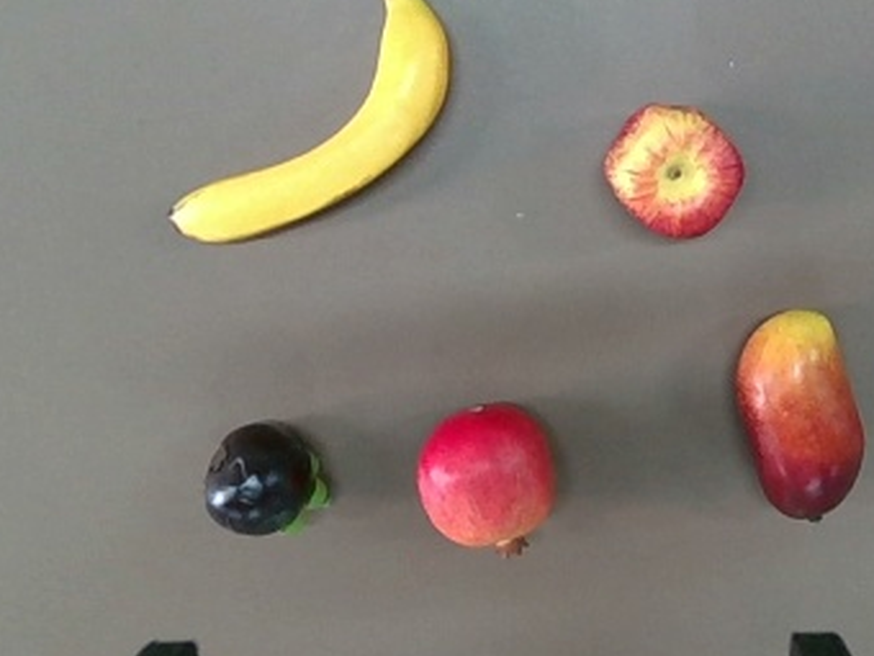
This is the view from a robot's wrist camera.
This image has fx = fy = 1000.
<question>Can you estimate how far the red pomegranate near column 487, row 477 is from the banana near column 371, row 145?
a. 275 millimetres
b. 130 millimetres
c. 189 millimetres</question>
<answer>c. 189 millimetres</answer>
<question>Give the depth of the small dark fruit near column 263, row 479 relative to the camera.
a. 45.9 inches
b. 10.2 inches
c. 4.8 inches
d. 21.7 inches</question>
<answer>d. 21.7 inches</answer>
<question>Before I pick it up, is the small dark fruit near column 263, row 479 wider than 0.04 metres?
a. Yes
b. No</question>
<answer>a. Yes</answer>
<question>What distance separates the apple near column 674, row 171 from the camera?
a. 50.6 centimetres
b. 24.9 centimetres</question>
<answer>a. 50.6 centimetres</answer>
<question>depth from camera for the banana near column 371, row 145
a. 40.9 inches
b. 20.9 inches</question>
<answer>b. 20.9 inches</answer>
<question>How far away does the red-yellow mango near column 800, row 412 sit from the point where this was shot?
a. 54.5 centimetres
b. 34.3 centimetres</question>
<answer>a. 54.5 centimetres</answer>
